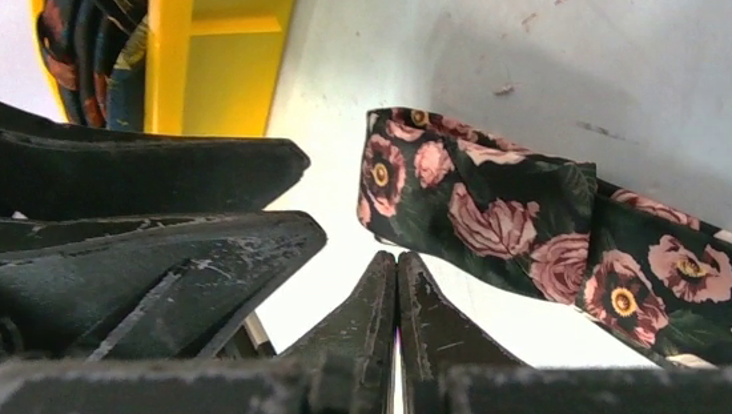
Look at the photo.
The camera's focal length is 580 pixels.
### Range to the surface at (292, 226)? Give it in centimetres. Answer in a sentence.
Looking through the camera, the surface at (292, 226) is about 15 centimetres away.

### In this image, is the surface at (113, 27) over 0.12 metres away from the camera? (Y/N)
Y

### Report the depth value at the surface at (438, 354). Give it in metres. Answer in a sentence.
The z-distance from the camera to the surface at (438, 354) is 0.08 metres.

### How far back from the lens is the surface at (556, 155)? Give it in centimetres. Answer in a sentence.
The surface at (556, 155) is at a depth of 15 centimetres.

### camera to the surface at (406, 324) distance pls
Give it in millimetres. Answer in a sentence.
Relative to the camera, the surface at (406, 324) sits at a depth of 95 millimetres.

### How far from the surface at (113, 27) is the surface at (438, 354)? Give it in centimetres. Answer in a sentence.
Going straight from the surface at (438, 354) to the surface at (113, 27) covers 23 centimetres.

